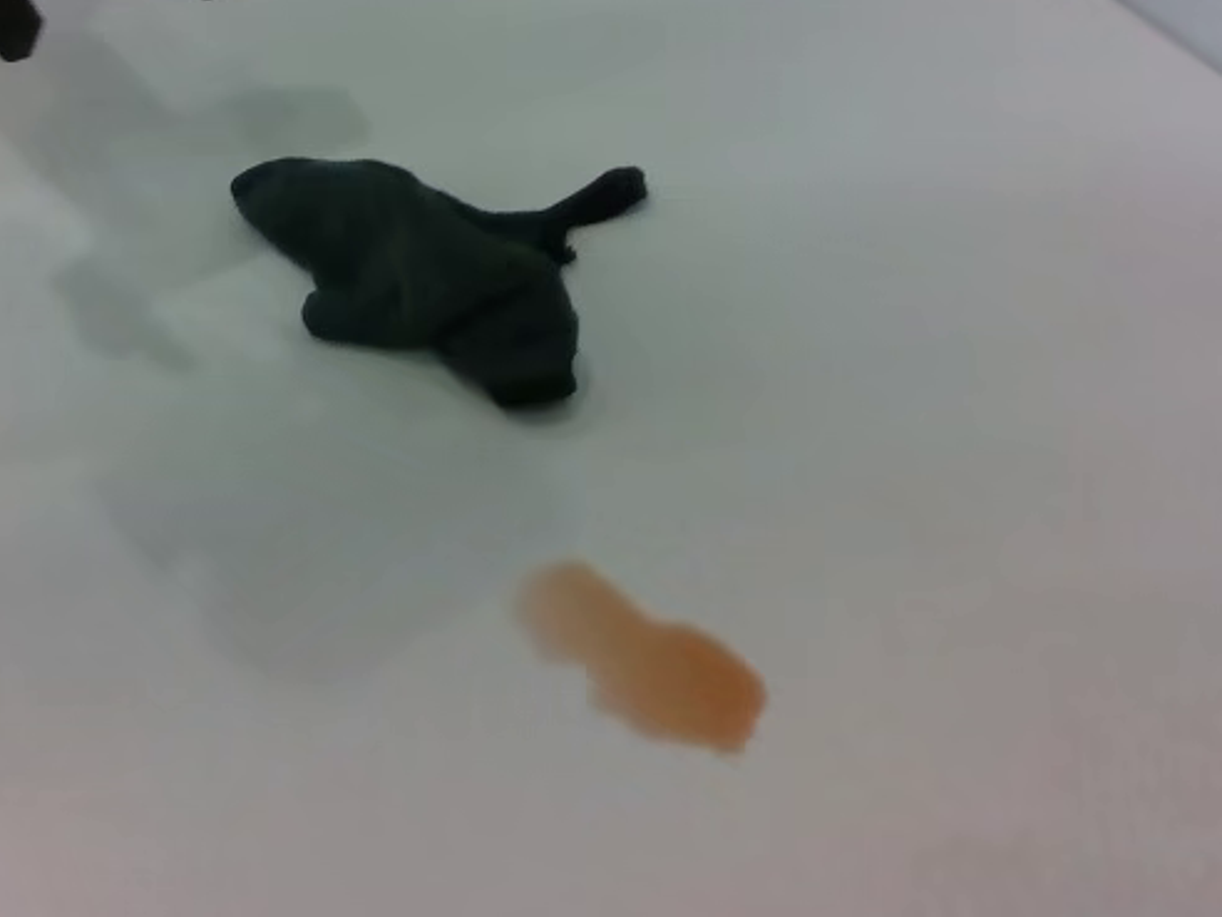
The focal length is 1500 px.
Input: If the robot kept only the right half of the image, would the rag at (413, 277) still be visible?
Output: no
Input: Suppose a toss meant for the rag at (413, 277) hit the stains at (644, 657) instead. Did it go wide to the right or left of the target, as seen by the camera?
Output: right
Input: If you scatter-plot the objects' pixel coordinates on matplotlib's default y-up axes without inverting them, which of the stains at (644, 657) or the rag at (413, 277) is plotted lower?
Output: the rag
